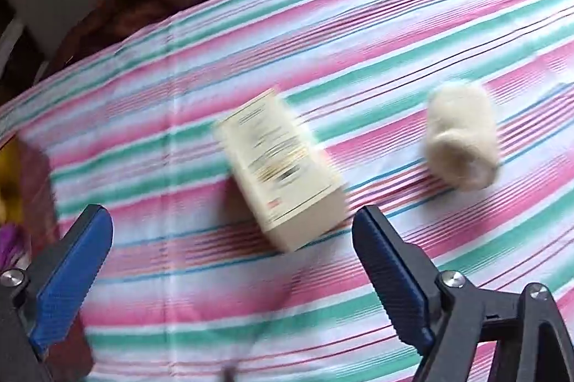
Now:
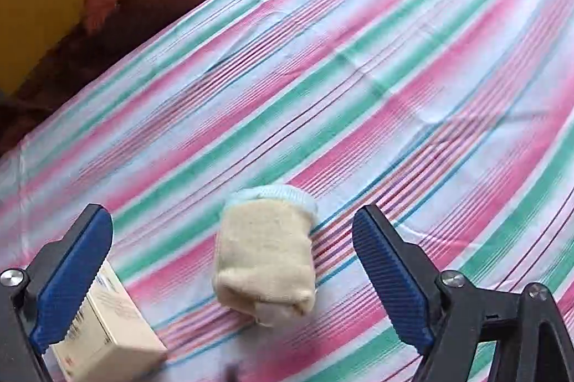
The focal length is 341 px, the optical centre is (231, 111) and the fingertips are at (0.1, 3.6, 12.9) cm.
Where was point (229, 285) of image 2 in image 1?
[452, 142]
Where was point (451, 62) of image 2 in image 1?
out of view
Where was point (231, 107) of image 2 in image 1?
[417, 26]
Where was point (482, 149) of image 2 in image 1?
out of view
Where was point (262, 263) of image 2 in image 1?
[478, 130]
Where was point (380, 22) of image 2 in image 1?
[534, 2]
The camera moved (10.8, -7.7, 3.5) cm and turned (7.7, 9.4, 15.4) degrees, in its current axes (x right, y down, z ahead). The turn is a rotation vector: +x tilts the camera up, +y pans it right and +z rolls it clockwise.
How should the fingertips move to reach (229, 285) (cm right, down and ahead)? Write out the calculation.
Match in image 1: (452, 142)
Lens distortion: too large to triangulate
Depth: about 15.8 cm
Right of the camera: about -0.1 cm
Down from the camera: about 8.9 cm
Offset = (right, down, depth) - fingertips = (-0.1, 8.9, 15.8) - (0.1, 3.6, 12.9) = (-0.2, 5.3, 2.9) cm
Between the fingers? no
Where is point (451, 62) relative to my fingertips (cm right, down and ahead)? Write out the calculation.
Match in image 1: out of view, so can't triangulate
Depth: about 21.5 cm
Right of the camera: about 16.6 cm
Down from the camera: about -3.7 cm
Offset = (right, down, depth) - fingertips = (16.6, -3.7, 21.5) - (0.1, 3.6, 12.9) = (16.5, -7.3, 8.6) cm
Between the fingers? no
